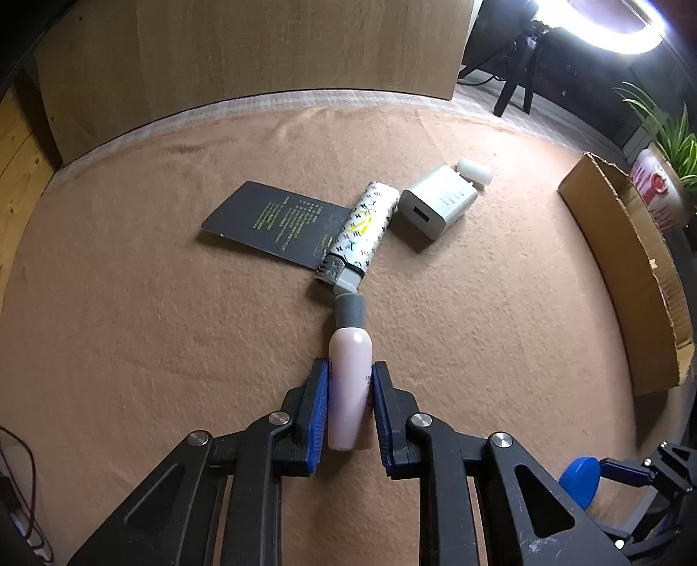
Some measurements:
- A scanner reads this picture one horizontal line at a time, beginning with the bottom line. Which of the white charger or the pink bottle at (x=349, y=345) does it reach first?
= the pink bottle
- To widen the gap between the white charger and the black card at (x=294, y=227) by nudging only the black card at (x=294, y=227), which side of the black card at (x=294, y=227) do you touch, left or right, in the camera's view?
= right
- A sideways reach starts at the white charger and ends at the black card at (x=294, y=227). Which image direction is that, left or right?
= left
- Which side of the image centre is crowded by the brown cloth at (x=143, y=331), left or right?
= left
